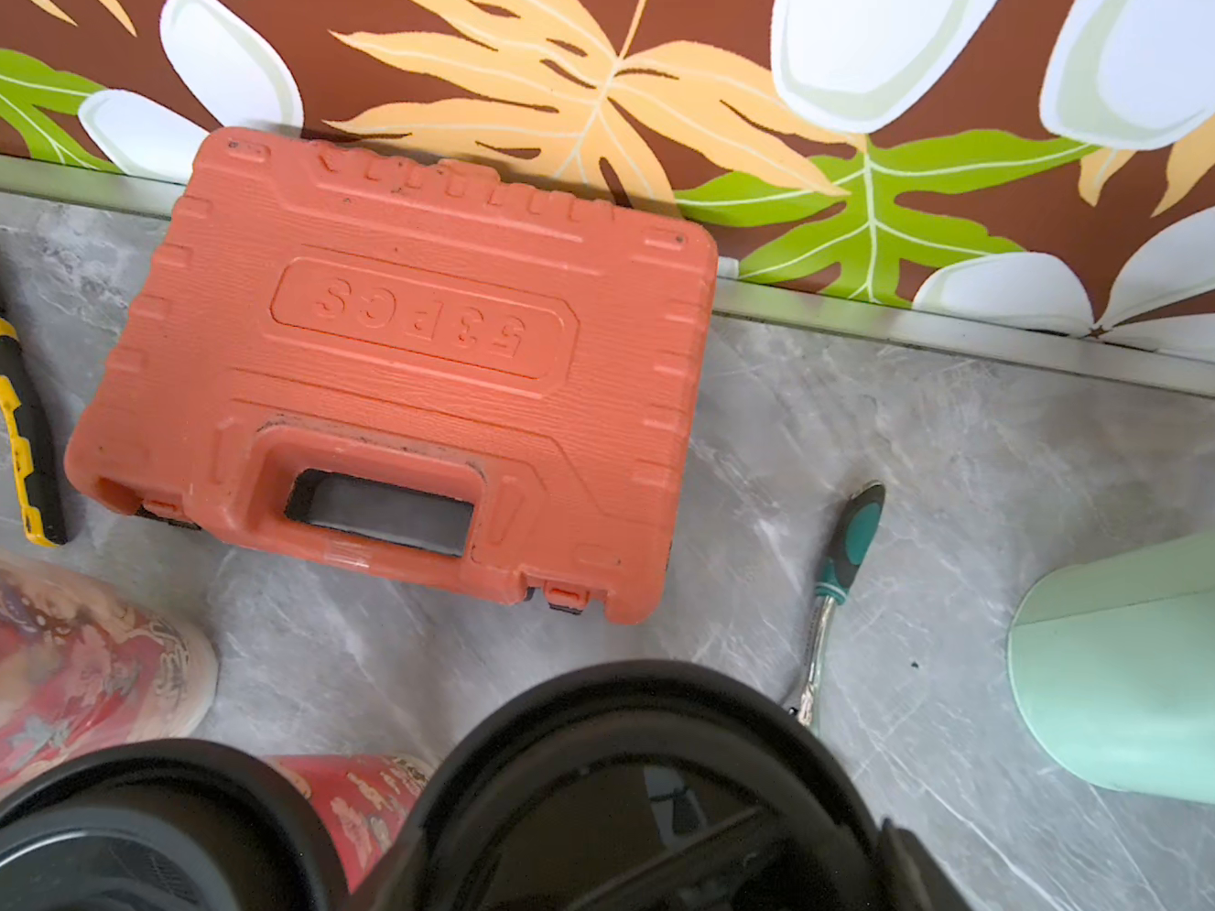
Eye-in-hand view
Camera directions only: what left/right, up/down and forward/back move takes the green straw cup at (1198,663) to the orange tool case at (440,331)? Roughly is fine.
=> Left by 285 millimeters, up by 129 millimeters and forward by 71 millimeters
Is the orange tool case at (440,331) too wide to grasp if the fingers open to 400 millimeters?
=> No
